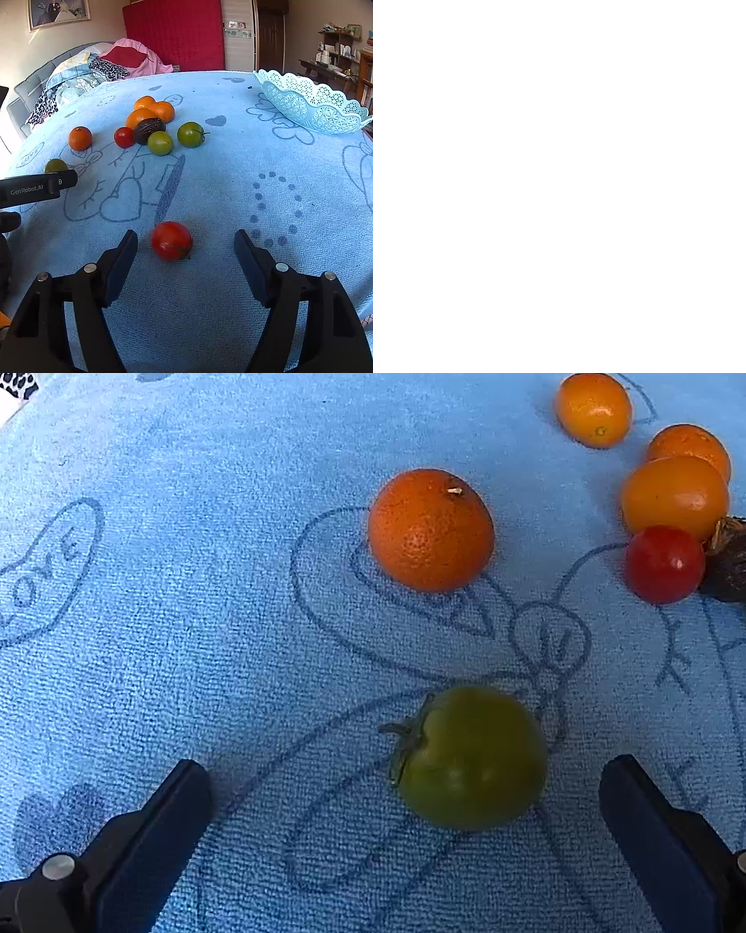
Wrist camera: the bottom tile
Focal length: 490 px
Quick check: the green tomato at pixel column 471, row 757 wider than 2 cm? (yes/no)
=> yes
